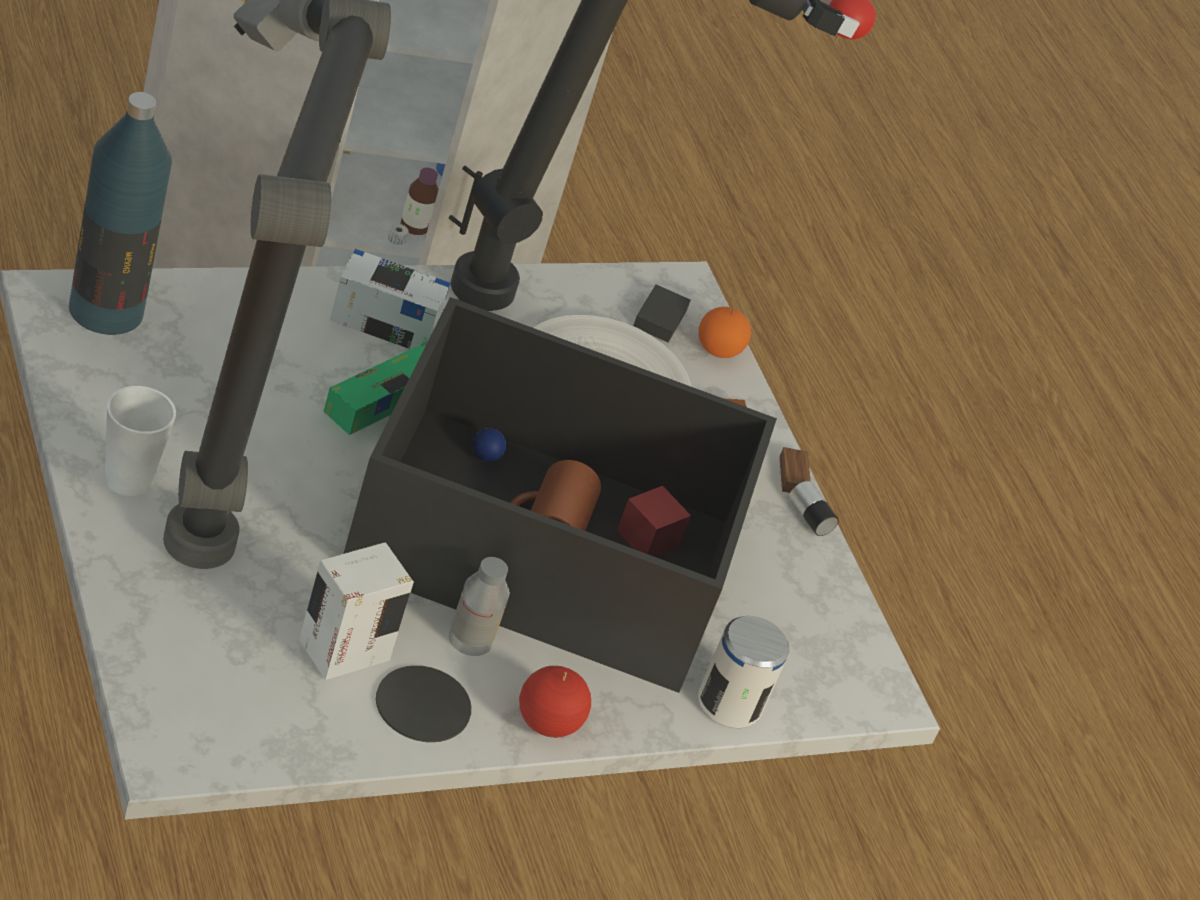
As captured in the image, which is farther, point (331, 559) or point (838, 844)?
point (838, 844)

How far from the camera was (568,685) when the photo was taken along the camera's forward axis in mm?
2805

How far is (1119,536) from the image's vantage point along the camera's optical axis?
4.69m

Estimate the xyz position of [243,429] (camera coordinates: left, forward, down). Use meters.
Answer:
(0.366, 2.737, -0.021)

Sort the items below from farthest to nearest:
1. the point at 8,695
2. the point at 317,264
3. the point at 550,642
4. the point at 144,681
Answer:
the point at 317,264 > the point at 8,695 > the point at 550,642 > the point at 144,681

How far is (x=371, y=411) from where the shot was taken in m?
3.10

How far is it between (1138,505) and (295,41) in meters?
1.79

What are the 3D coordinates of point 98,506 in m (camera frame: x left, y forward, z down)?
(0.549, 2.916, 0.062)

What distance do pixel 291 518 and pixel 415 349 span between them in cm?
30.5

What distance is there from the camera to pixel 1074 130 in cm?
561.3

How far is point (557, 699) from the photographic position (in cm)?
279.5

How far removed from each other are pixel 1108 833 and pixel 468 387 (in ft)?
5.13

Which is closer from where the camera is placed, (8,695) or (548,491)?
(548,491)

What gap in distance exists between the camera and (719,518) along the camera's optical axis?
3.15 meters

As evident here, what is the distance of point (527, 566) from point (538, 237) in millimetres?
1587

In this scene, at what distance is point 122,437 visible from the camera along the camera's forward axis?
2.87 meters

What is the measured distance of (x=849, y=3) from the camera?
10.832ft
